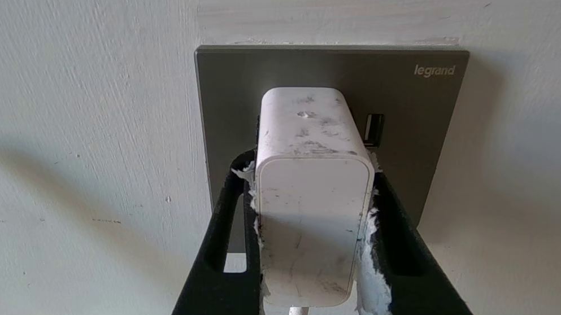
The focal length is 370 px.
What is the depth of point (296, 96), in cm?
12.2
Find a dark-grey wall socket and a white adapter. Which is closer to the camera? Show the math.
Dark-grey wall socket: at (392, 81), depth ≈ 12.5 cm
White adapter: at (314, 167), depth ≈ 9.4 cm
Comparison: 9.4 < 12.5
Closer: white adapter
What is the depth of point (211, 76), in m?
0.126
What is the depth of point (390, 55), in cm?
12.0
